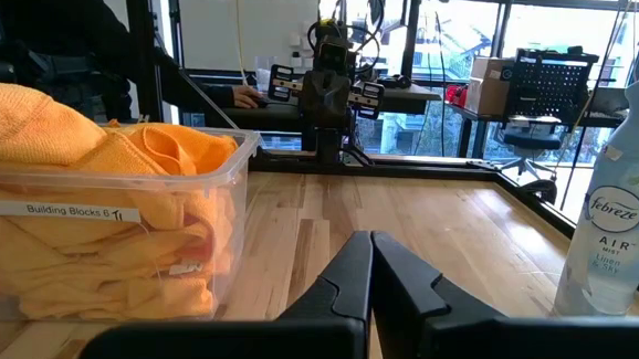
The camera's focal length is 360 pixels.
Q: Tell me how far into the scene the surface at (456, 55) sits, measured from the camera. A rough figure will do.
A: The camera is separated from the surface at (456, 55) by 3.4 metres.
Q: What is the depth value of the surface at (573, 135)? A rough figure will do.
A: Along the camera's viewing axis, the surface at (573, 135) is 2.2 metres out.
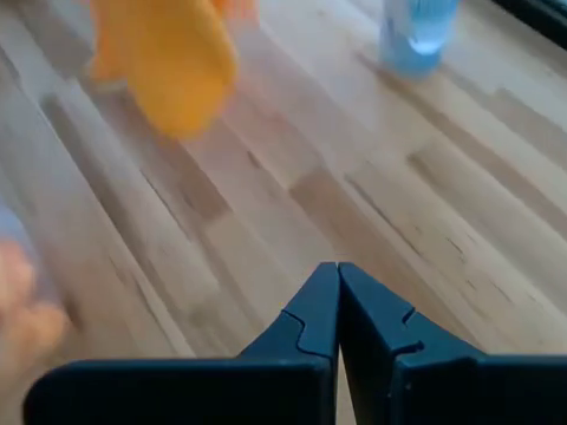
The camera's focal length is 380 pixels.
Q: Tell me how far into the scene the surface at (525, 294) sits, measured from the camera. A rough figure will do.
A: The camera is separated from the surface at (525, 294) by 0.3 metres.
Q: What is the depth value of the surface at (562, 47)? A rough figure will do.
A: Along the camera's viewing axis, the surface at (562, 47) is 0.3 metres out.
